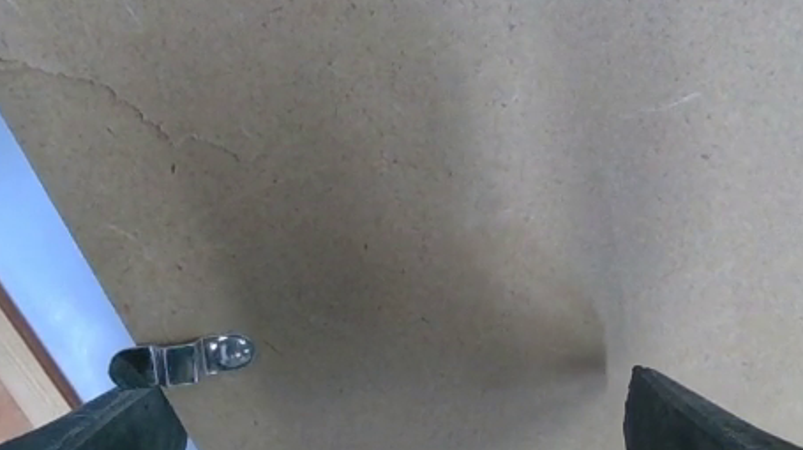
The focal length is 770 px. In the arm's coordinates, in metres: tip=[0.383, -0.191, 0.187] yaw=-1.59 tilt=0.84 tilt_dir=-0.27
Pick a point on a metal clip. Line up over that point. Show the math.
Metal clip: at (150, 366)
Spot straight below the gripper: (402, 381)
Offset right in the picture ≈ -0.046 m
Offset up in the picture ≈ 0.006 m
Picture right, in the arm's axes = (cos(yaw), sin(yaw)) = (cos(-1.59), sin(-1.59)) = (-0.019, -1.000)
Picture up, in the arm's axes = (-sin(yaw), cos(yaw)) = (1.000, -0.019)
Move = offset right × picture right + offset up × picture up = -0.046 × (-0.019, -1.000) + 0.006 × (1.000, -0.019) = (0.007, 0.046) m
Goal = tip + move = (0.383, -0.191) + (0.007, 0.046) = (0.390, -0.145) m
Length of the move = √(0.007² + 0.046²) = 0.047 m
Already lined up (within 0.02 m)? 0.047 ≥ 0.02, so no
